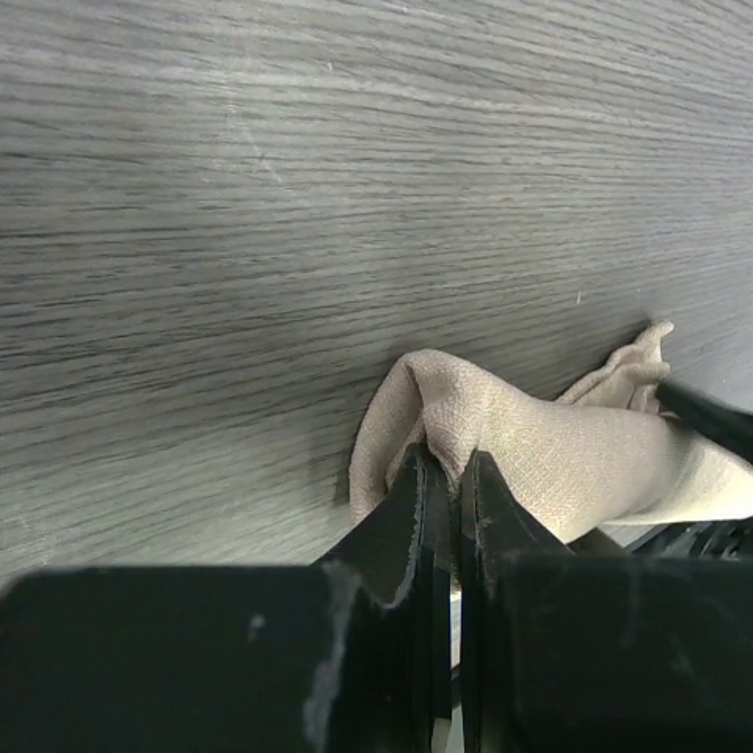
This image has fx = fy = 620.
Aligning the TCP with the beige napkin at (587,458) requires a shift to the right.
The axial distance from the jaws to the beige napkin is 16 mm.
